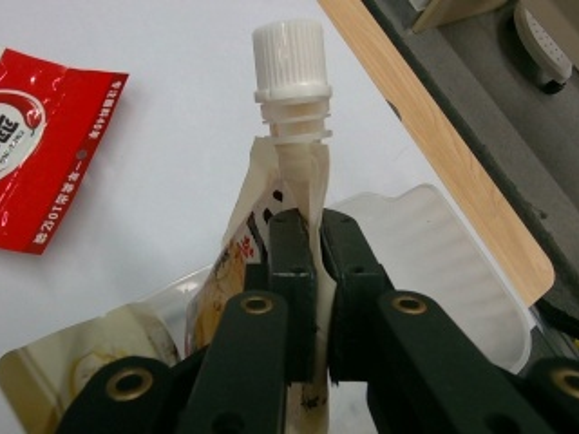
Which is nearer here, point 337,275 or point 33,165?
point 337,275

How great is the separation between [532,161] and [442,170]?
1227 mm

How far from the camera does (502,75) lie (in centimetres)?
156.5

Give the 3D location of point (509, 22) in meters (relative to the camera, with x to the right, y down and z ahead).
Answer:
(0.952, -0.845, 1.731)

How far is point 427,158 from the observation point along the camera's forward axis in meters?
0.430

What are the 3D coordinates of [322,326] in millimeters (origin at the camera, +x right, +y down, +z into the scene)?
(7, 22, 81)

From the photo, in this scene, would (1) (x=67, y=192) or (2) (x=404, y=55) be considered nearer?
(1) (x=67, y=192)

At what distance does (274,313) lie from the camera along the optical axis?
6.8cm

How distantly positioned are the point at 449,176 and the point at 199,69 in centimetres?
28.1

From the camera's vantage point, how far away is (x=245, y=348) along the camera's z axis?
5.9 centimetres

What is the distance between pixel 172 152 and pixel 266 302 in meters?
0.267

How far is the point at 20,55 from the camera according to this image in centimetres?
29.9

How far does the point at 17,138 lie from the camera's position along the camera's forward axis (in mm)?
269

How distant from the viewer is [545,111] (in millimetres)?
1565

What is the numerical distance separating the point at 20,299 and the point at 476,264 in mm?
297

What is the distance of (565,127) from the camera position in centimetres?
156.5

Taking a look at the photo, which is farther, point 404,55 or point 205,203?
point 404,55
